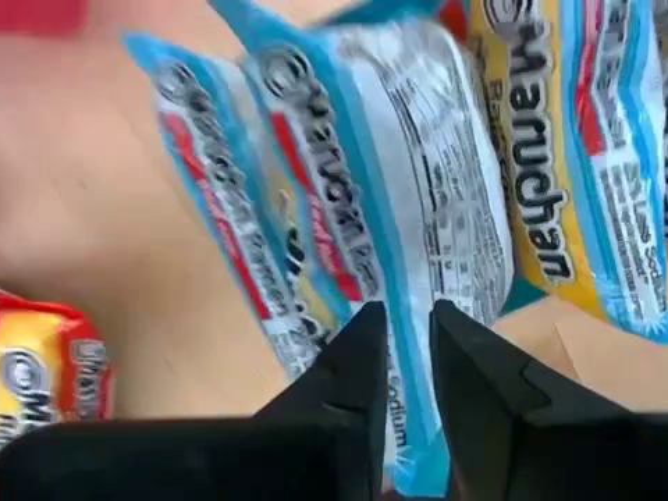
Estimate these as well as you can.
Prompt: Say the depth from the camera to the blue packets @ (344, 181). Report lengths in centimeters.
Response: Measured from the camera, the blue packets @ (344, 181) are 12.5 cm away.

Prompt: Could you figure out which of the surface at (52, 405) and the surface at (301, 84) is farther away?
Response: When the surface at (52, 405) and the surface at (301, 84) are compared by camera distance, the farther is the surface at (52, 405).

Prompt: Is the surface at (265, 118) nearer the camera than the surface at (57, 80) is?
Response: yep

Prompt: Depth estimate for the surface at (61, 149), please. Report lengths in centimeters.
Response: The range from the camera to the surface at (61, 149) is 23.0 cm.

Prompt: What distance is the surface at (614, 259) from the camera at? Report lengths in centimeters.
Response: The surface at (614, 259) sits 13.1 cm from the camera.

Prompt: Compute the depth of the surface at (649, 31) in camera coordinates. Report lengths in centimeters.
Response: From the lens, the surface at (649, 31) is about 11.6 cm away.

